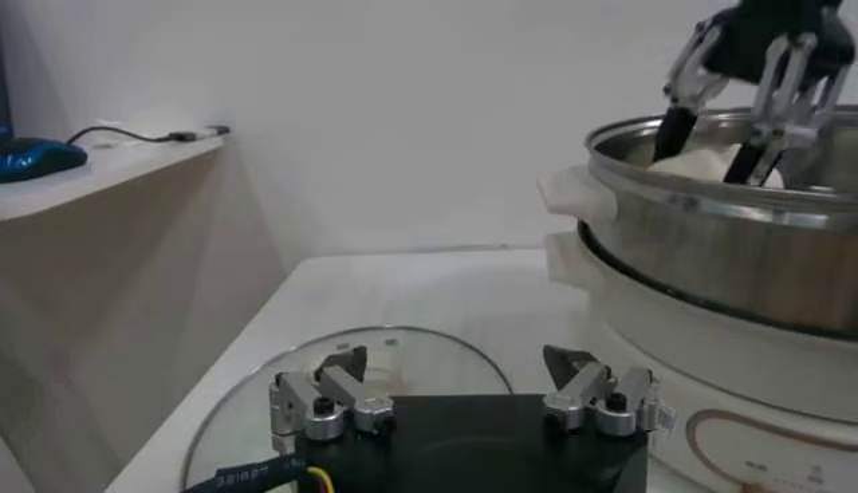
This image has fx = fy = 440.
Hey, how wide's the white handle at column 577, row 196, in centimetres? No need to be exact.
4cm
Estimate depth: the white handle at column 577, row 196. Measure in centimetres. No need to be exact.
30cm
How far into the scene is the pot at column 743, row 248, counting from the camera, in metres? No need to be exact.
0.22m
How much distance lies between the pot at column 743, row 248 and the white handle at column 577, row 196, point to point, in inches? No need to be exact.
4in
